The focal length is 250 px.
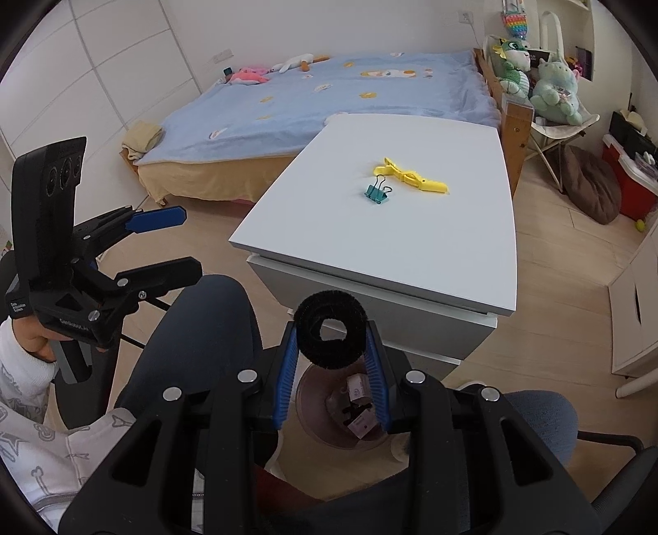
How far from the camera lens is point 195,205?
1.347m

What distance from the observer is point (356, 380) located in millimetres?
554

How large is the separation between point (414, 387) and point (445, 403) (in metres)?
0.012

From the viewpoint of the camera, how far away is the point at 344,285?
294mm

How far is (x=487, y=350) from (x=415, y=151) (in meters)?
0.565

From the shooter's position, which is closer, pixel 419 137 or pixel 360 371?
pixel 419 137

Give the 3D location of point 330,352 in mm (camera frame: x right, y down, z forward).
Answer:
(1, 40, 113)

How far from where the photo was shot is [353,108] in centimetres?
63.1

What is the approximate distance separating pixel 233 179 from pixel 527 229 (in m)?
1.157

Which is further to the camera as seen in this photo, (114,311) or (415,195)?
(415,195)

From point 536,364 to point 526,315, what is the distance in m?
0.159

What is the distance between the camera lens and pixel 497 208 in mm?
252

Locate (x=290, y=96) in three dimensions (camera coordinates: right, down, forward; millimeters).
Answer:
(-171, -763, 939)

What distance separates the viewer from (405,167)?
12.97 inches

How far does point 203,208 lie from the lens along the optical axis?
1300 millimetres

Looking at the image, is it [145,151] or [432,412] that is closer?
[432,412]

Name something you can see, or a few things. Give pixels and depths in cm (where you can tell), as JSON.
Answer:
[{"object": "round pink plastic waste bin", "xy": [312, 416], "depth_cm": 46.3}, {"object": "black fuzzy ring", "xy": [331, 333]}]

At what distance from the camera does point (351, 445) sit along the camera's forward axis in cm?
40.0
